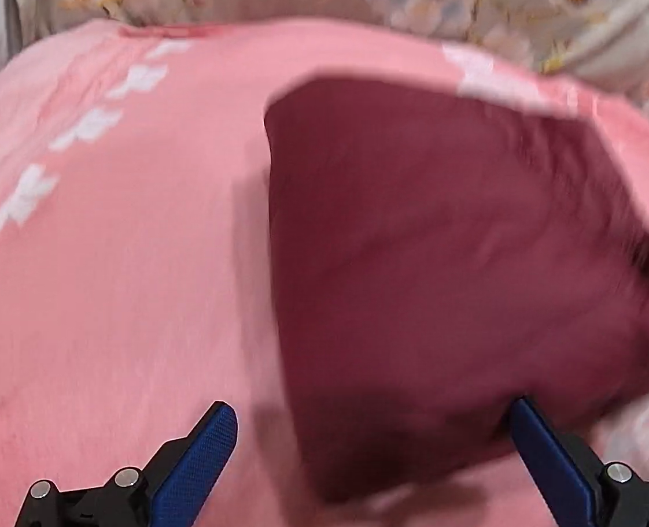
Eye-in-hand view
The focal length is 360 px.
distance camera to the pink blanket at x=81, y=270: 235mm
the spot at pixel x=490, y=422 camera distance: 105mm
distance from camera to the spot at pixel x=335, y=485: 119mm
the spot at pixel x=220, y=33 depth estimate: 601mm
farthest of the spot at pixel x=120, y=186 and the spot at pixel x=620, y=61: the spot at pixel x=620, y=61
